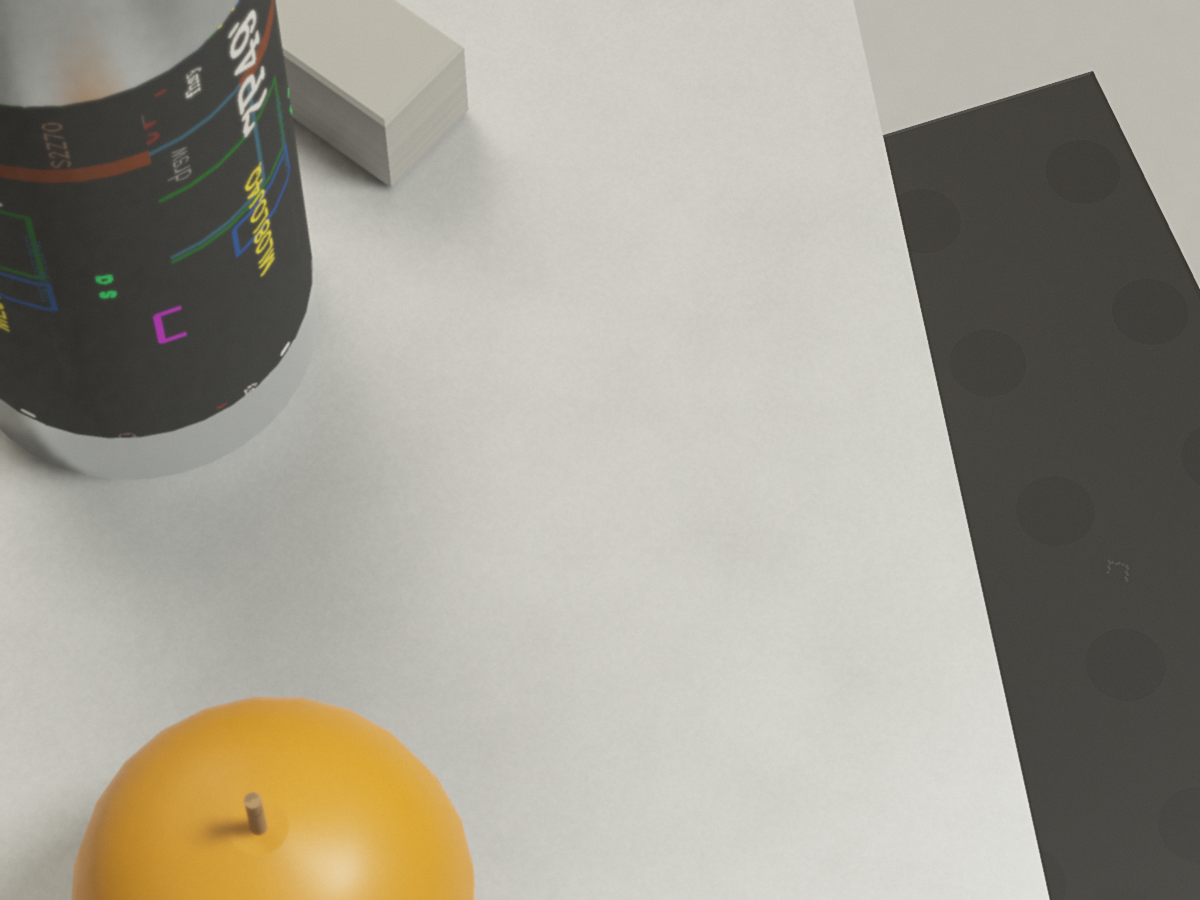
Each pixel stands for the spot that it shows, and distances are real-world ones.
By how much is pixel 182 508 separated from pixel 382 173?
0.071 metres

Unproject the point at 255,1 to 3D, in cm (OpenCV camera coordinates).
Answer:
(-5.0, -6.5, 57.5)

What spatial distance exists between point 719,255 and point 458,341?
48 mm

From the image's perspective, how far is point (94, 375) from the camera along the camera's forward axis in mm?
629

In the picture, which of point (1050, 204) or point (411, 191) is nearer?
point (411, 191)

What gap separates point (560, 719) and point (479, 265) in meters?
0.087

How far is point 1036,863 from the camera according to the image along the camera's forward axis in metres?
0.628

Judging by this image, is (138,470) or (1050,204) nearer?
(138,470)

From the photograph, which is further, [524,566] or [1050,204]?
[1050,204]

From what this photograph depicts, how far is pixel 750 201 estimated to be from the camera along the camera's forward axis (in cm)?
68.6

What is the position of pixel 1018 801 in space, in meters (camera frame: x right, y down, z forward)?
(0.067, 0.056, 0.633)

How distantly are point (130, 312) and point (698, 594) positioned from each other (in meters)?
0.107

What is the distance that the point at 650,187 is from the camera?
0.687 meters

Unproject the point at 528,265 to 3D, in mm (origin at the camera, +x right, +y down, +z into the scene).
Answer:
(-12, -32, 680)

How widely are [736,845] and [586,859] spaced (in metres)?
0.024

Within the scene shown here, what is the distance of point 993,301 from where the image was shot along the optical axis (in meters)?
1.000

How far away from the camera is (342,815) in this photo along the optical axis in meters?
0.574

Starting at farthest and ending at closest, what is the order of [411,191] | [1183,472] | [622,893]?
[1183,472]
[411,191]
[622,893]

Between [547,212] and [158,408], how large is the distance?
84 millimetres

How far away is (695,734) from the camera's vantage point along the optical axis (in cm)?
63.9

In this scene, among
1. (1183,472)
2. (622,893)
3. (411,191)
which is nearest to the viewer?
(622,893)

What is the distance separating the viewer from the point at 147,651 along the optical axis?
647mm

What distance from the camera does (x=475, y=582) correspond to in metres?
0.652
